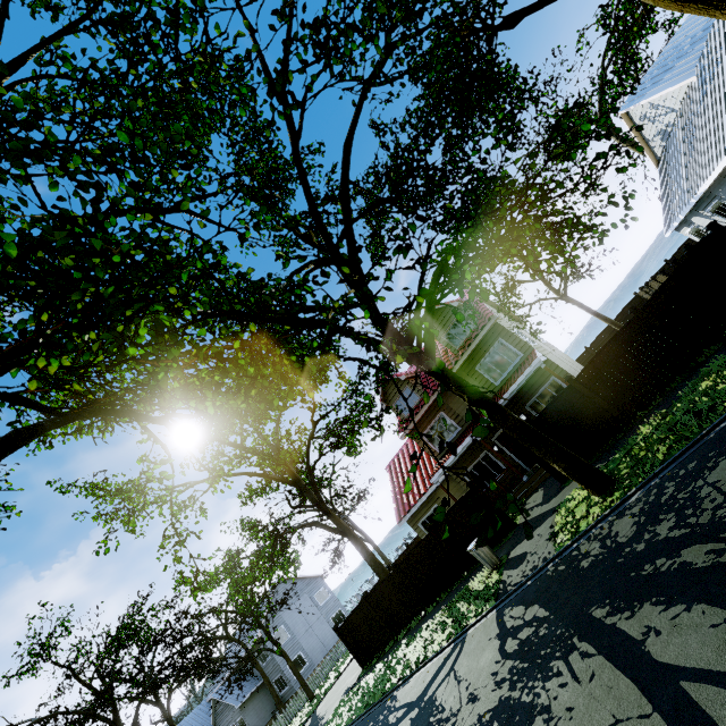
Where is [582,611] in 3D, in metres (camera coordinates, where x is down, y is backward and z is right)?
(4.08, -5.95, 3.60)

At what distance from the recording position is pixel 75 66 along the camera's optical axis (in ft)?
31.5

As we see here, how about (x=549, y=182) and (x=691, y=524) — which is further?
(x=549, y=182)

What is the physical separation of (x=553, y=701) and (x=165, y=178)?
8.95 metres

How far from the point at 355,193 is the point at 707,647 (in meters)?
15.9

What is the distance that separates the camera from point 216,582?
23344 mm

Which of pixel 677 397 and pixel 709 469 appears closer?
pixel 709 469

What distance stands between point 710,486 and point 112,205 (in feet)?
32.4

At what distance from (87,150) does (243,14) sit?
606 centimetres

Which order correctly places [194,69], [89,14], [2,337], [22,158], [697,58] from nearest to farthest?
[22,158] < [2,337] < [89,14] < [194,69] < [697,58]

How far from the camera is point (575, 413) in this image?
12.2 metres

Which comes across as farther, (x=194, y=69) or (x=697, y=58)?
(x=697, y=58)

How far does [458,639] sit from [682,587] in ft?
24.6

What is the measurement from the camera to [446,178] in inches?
477

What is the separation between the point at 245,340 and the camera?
6406mm

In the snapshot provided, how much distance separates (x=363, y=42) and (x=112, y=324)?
625 centimetres

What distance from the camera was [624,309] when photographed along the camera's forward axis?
92.4 ft

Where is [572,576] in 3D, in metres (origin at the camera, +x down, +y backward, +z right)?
(4.24, -7.20, 4.15)

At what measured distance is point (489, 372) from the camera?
18469 millimetres

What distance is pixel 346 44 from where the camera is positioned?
20.6ft

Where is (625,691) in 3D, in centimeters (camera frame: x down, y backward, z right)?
(367, -406, 294)

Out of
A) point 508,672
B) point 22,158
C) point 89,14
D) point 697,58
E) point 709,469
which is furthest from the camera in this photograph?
point 697,58

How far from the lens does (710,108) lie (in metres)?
14.2
